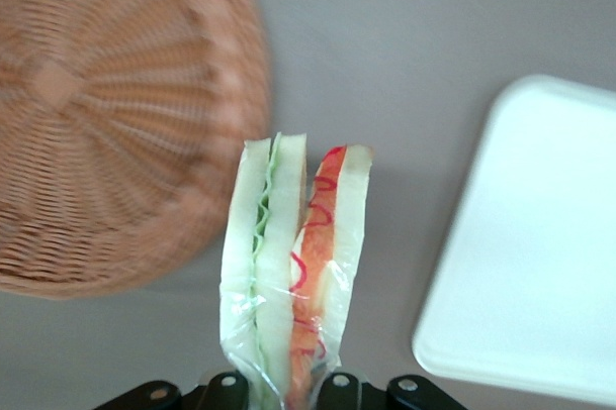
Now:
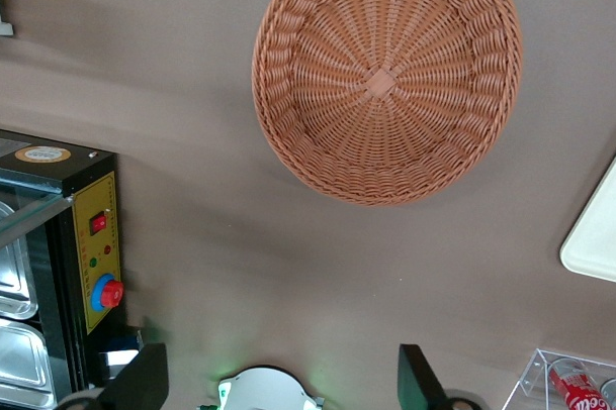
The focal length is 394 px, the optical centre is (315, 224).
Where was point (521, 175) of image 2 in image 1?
hidden
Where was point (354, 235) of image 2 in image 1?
[90, 338]
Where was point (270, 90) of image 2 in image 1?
out of view
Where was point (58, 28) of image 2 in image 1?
out of view
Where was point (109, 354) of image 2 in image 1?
out of view
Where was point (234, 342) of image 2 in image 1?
out of view
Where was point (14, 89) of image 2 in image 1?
out of view
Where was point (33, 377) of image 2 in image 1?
out of view
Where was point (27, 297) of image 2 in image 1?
out of view
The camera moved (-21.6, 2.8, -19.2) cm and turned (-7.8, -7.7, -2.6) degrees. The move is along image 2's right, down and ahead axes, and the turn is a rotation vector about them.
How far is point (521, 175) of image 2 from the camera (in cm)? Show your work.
Match in image 1: hidden, so can't triangulate
Estimated depth ≈ 51.7 cm
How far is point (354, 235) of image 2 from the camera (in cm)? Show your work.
Match in image 1: (90, 338)
Lens distortion: small
Without the rotation = (90, 338) rotated by (7.8, 7.7, 2.6) degrees = (157, 268)
Parallax in x = 157 - 354 = -197 px
Pixels from centre = 157 - 315 = -158 px
Depth = (focal length × move right - pixels from centre × move ahead) / parallax = (394 × (-21.6) - (-158) × (-19.2)) / (-197) = (-8510.4 - 3033.6) / (-197) = -11544 / (-197) = 58.6 cm
